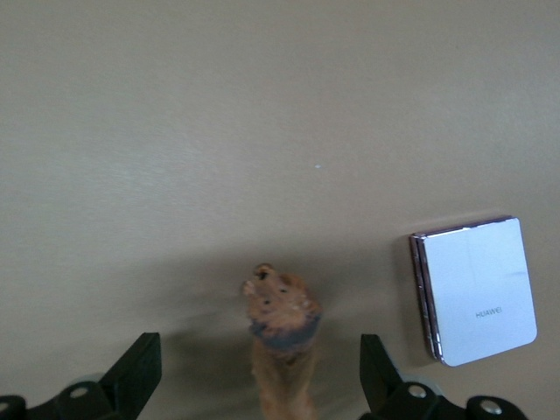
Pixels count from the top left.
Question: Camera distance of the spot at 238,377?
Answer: Approx. 20.3 cm.

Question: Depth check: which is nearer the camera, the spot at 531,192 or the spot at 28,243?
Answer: The spot at 28,243.

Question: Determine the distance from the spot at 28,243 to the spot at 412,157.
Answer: Approx. 23.6 cm.

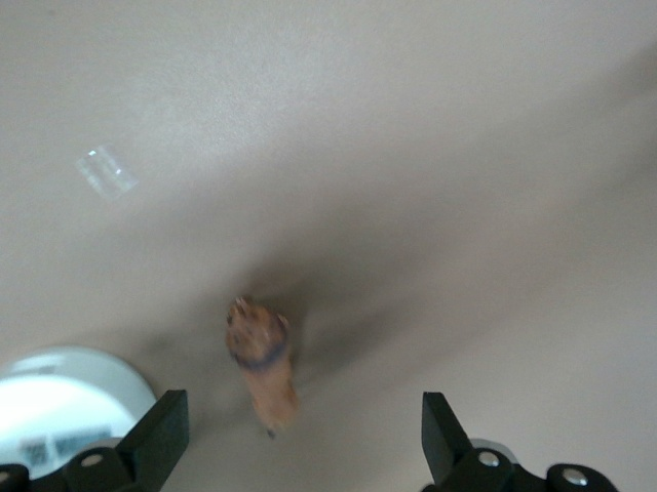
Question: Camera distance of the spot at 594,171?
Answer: Approx. 30.1 cm.

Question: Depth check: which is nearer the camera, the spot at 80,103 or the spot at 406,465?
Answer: The spot at 80,103.

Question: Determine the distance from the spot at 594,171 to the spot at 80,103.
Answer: Approx. 35.5 cm.

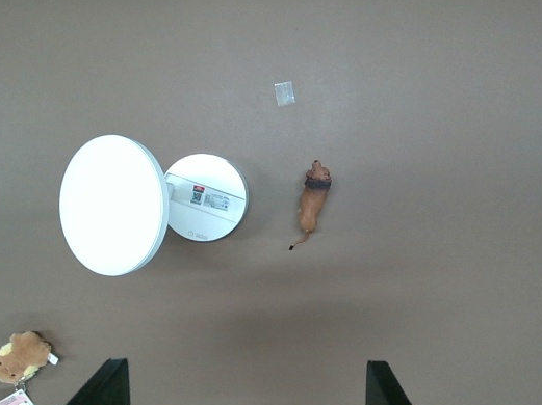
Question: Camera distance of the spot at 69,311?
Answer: Approx. 58.9 cm.

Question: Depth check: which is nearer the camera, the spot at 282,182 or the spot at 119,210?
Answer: The spot at 119,210.

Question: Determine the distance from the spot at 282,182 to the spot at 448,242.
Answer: Approx. 24.9 cm.

